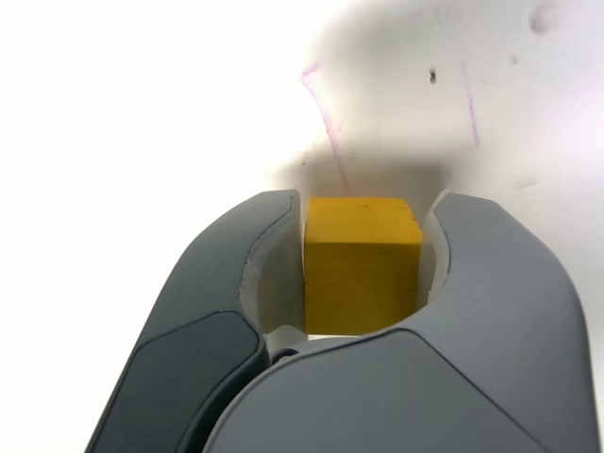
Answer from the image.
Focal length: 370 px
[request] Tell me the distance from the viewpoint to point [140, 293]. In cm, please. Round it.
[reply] Roughly 21 centimetres
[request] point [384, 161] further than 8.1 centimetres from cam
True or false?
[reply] True
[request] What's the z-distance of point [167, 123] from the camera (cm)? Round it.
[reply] Roughly 17 centimetres
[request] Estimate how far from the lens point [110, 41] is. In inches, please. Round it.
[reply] Roughly 6 inches
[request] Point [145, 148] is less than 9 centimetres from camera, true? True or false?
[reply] False
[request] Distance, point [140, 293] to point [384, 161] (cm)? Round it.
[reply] Roughly 15 centimetres
